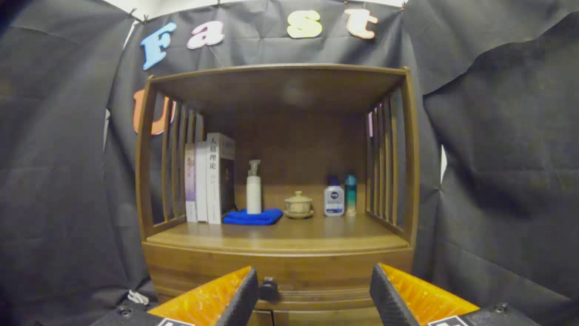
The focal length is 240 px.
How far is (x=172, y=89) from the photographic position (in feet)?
1.66

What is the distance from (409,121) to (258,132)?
0.64 metres

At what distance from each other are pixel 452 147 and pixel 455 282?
26.08 inches

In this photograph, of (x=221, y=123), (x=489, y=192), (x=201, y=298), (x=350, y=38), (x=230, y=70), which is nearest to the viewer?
(x=201, y=298)

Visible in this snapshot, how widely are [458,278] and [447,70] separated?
101.7 cm

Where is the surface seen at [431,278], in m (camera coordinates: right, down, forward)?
(0.670, 0.639, 0.864)

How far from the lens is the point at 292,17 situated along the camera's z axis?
112.9 centimetres

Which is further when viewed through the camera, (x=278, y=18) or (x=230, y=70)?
(x=278, y=18)

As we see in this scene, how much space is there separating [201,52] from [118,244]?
4.299ft

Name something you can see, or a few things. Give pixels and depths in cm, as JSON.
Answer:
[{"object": "small lidded pot", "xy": [298, 205], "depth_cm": 70.3}, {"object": "wooden cabinet", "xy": [278, 253], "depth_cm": 40.8}, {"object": "countertop", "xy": [308, 235], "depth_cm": 52.0}, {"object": "blue cloth", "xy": [253, 217], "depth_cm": 63.5}, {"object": "white pump bottle", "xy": [254, 188], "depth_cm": 74.1}, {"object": "small dark knob", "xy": [269, 289], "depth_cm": 36.1}]

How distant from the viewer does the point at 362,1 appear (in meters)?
1.12

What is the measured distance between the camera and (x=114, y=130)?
1058mm

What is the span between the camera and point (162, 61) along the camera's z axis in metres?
1.12

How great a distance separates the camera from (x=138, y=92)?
43.44 inches

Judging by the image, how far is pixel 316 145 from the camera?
0.94 m

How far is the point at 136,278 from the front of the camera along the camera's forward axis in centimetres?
102.0

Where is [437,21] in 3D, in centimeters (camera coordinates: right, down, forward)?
(66.9, -79.9, 75.9)

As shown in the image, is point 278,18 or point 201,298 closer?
point 201,298
